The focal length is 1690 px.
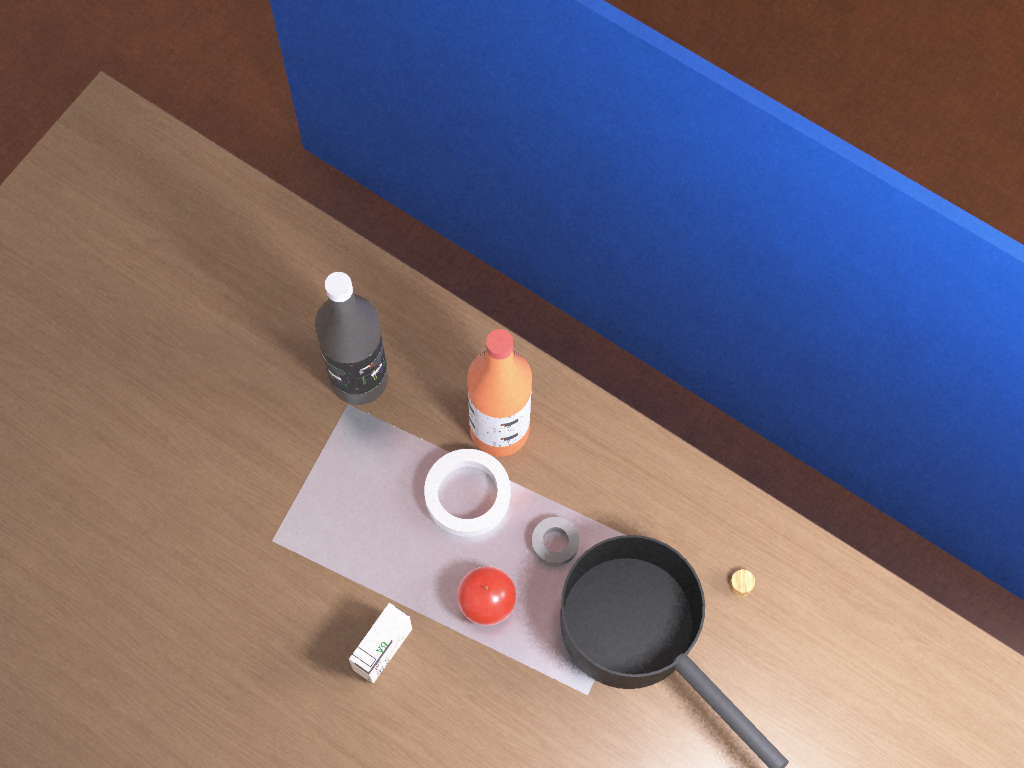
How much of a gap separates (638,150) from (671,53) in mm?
273

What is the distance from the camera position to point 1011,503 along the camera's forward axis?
8.461 feet

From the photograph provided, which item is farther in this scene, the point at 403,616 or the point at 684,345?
the point at 684,345

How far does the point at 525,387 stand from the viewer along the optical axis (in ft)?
6.47

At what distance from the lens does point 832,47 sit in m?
3.24

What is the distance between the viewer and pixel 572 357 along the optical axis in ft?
9.89

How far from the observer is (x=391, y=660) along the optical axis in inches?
80.91

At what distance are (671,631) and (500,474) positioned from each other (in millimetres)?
287

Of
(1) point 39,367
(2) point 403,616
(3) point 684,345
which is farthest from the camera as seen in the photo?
(3) point 684,345

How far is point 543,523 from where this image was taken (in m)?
2.10

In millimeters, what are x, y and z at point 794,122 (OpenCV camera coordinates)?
(346, -321, 2068)

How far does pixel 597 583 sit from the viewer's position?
2.08m

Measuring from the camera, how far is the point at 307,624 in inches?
81.48

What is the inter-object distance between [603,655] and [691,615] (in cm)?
12.0

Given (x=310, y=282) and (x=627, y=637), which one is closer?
(x=627, y=637)

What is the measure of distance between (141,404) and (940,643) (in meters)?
1.05

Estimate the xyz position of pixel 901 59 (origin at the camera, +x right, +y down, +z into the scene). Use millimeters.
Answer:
(746, -622, 3232)
